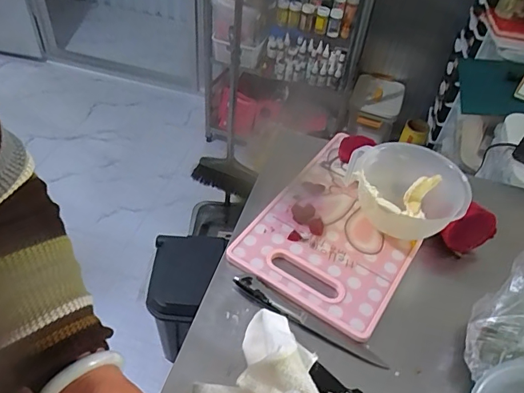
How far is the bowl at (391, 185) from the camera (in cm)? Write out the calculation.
Opposite edges: (345, 181), (469, 182)
True span across the line of sight ≈ 18.8 cm
Apparent span = √((469 − 345)² + (182 − 181)²) = 124 px
Focal length ≈ 450 px
Depth = focal length × true span / apparent span = 450 × 18.8 / 124 = 68.2 cm
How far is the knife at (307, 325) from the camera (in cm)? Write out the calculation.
Opposite edges: (232, 277), (387, 370)
True span across the line of sight ≈ 23.2 cm
Apparent span = √((387 − 232)² + (370 − 277)²) = 181 px
Depth = focal length × true span / apparent span = 450 × 23.2 / 181 = 57.7 cm
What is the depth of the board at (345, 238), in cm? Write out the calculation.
Opposite edges: (347, 135), (227, 260)
True span across the line of sight ≈ 26.8 cm
Apparent span = √((347 − 227)² + (260 − 135)²) = 173 px
Depth = focal length × true span / apparent span = 450 × 26.8 / 173 = 69.7 cm
